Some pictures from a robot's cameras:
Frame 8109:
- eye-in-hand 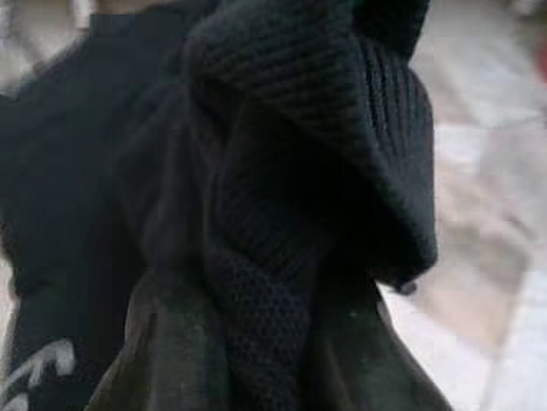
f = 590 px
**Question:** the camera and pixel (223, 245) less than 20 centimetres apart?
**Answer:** yes

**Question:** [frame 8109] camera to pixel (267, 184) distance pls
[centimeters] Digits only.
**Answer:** 6.7

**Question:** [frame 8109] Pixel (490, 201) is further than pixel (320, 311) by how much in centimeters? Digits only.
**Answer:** 105.3

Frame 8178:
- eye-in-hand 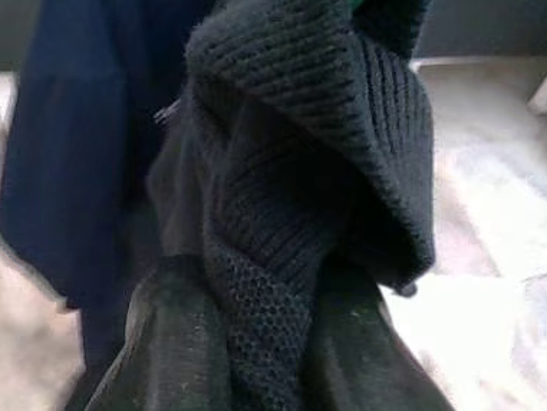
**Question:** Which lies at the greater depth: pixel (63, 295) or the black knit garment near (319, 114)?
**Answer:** pixel (63, 295)

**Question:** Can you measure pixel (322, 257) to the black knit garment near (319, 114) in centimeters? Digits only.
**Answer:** 1.8

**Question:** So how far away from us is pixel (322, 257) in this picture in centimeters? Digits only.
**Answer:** 7.1

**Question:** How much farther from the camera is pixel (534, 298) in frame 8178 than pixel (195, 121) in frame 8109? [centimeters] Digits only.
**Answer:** 92.3

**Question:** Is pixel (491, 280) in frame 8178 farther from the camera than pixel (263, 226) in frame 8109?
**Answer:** yes

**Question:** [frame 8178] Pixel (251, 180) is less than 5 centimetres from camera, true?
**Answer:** no

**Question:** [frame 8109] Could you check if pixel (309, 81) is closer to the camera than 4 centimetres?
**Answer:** no

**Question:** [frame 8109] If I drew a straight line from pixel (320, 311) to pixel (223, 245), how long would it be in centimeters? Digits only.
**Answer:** 1.4

